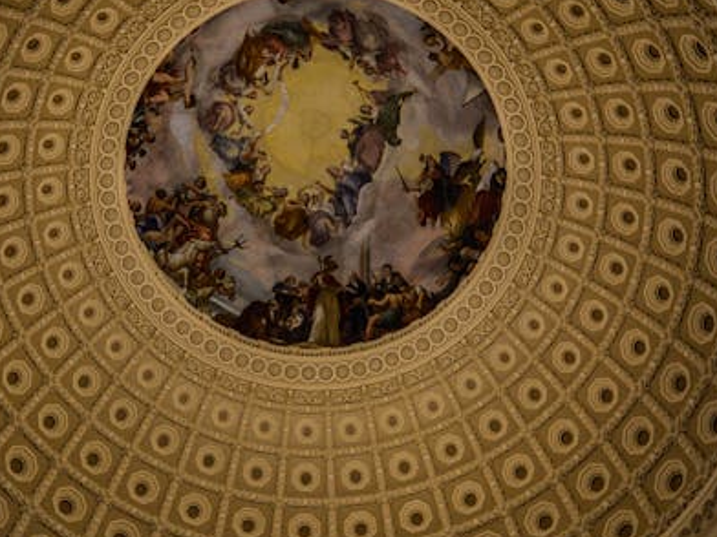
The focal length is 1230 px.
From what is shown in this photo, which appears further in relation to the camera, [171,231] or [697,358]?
[171,231]

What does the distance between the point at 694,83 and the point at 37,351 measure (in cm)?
1545

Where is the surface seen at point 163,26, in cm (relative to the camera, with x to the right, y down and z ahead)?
(-448, -557, 2829)

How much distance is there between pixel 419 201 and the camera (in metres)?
32.0

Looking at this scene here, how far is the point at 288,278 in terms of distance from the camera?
106ft

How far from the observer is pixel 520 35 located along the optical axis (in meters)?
28.0

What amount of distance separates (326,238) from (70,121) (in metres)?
7.68

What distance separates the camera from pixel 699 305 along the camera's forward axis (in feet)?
85.4

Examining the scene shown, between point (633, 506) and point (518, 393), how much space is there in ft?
14.6

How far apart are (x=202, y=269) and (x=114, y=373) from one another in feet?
12.3

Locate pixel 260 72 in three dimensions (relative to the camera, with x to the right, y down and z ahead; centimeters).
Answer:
(-246, -494, 3097)

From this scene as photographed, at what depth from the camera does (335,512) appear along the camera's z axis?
29.1 m

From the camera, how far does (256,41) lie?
3024 centimetres

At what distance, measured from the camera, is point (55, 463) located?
27385mm

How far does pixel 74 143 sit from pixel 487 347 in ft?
35.9

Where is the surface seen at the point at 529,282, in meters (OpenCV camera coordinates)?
(4.06, 0.33, 29.52)

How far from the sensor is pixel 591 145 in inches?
1103

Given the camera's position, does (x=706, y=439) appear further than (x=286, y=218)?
No

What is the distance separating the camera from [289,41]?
30.5 m

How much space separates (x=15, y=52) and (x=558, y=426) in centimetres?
1463
